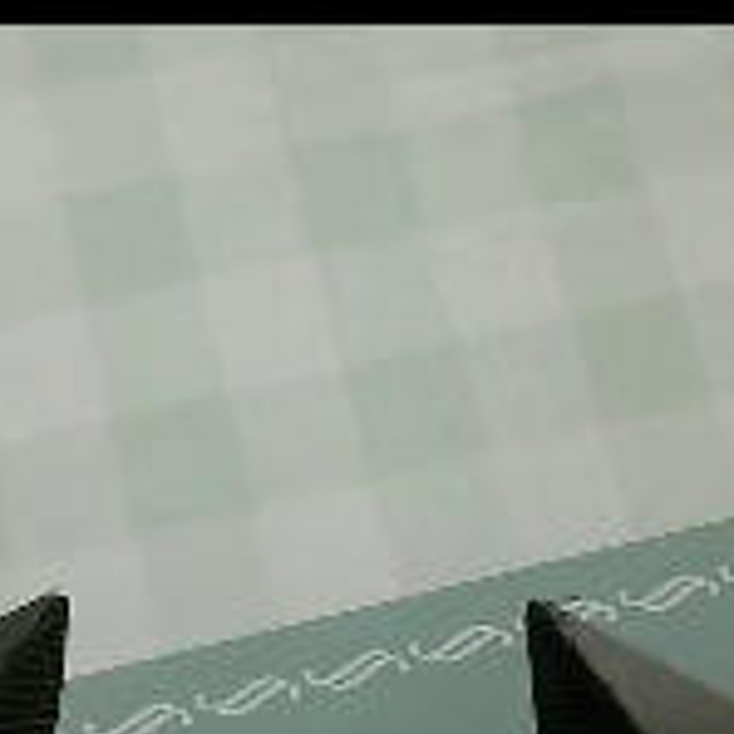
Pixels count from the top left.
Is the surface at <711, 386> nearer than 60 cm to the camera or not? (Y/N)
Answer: Y.
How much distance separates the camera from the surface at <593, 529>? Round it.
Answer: 0.38 m.
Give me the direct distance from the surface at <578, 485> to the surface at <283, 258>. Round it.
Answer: 0.12 m.
